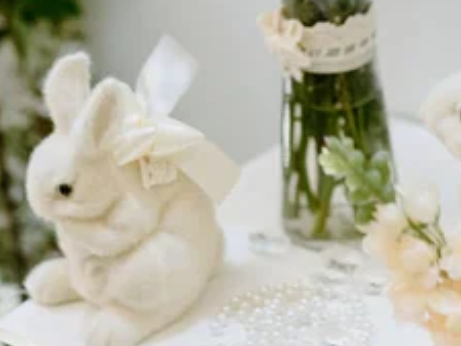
Camera-to-pearl necklace near (310, 334) range?
[1] 1.92 m
[2] 2.74 m
[3] 1.34 m
[4] 0.94 m
3
In the real world, how long is the lace ribbon on vase near (318, 44)?
[1] 0.12 m
[2] 0.07 m
2
Depth of the white ribbon bow near (169, 132) from the viewer?
[1] 3.55 m
[2] 1.34 m
[3] 2.18 m
2
